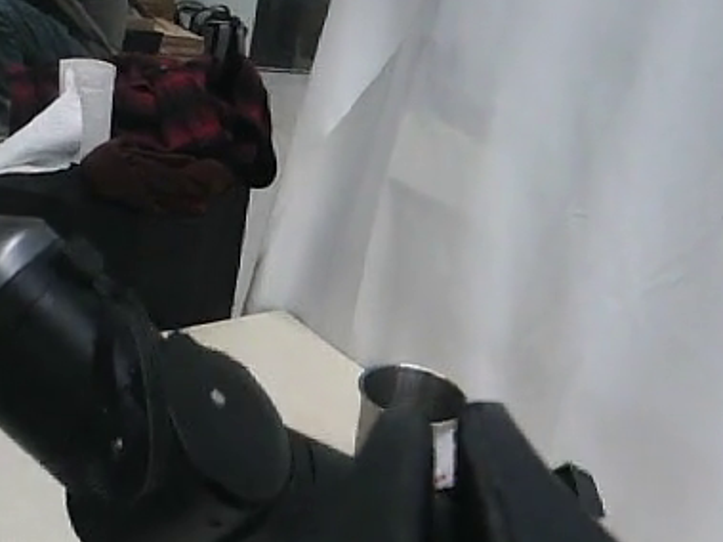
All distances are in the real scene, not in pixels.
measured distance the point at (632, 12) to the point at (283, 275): 50.7 cm
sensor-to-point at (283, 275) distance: 109.0 cm
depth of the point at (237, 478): 33.6 cm
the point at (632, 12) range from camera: 75.1 cm
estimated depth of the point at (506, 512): 8.7 cm
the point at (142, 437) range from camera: 32.7 cm
